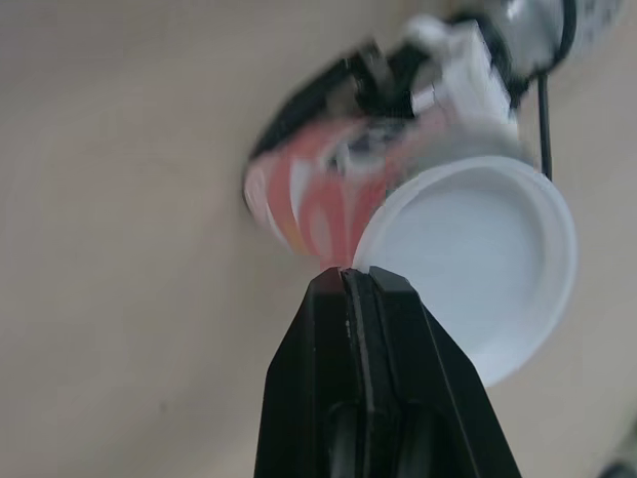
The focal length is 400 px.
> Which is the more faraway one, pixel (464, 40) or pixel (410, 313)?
pixel (464, 40)
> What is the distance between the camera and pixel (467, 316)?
around 4.8 inches
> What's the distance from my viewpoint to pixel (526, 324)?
around 4.8 inches
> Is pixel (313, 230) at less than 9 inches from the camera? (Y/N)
Y
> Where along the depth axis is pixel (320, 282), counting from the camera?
around 3.3 inches
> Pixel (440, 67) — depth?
around 6.2 inches
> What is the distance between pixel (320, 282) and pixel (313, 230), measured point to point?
around 2.3 inches
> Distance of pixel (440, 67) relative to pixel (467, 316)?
around 3.8 inches
